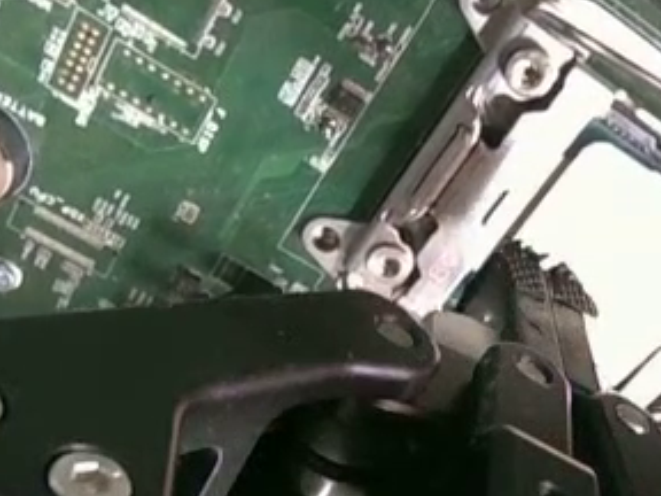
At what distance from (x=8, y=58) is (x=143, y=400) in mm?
116

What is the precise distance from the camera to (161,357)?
0.089 metres

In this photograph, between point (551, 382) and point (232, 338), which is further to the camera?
point (551, 382)

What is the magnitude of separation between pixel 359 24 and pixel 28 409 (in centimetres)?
10.8

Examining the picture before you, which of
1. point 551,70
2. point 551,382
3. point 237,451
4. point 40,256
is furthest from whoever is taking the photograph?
point 40,256

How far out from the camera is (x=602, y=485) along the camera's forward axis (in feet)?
0.344

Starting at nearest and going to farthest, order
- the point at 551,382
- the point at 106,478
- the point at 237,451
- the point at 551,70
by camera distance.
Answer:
the point at 106,478 < the point at 237,451 < the point at 551,382 < the point at 551,70

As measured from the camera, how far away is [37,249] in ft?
0.650

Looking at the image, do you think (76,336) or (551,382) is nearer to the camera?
(76,336)

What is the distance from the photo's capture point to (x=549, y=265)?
17.2cm

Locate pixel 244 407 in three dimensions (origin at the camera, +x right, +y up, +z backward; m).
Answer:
(-0.008, -0.016, -0.092)

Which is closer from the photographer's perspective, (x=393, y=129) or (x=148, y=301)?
(x=393, y=129)

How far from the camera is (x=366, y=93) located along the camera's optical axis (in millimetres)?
172

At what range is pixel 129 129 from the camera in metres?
0.182

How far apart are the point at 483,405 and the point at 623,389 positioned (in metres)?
0.090

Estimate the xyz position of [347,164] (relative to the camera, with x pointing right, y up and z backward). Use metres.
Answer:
(0.004, 0.016, -0.179)

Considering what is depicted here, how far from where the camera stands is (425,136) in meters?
0.173

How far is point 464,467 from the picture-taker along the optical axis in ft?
0.320

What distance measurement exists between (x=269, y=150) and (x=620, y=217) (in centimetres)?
6.7

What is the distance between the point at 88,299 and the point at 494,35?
0.334 feet

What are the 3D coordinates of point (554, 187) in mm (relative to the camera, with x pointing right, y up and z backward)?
(41, 11, -166)

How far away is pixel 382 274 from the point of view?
0.181 metres

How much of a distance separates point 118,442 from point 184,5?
0.362 ft
